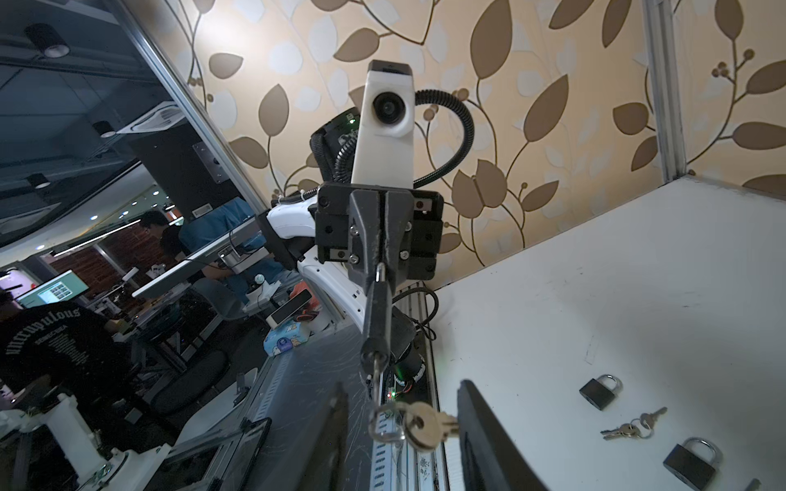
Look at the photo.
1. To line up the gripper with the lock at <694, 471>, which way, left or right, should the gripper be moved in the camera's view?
right
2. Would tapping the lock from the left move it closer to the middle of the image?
no
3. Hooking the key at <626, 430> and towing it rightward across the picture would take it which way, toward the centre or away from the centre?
away from the centre
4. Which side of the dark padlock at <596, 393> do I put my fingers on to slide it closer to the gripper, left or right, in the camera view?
right
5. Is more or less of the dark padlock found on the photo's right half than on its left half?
more
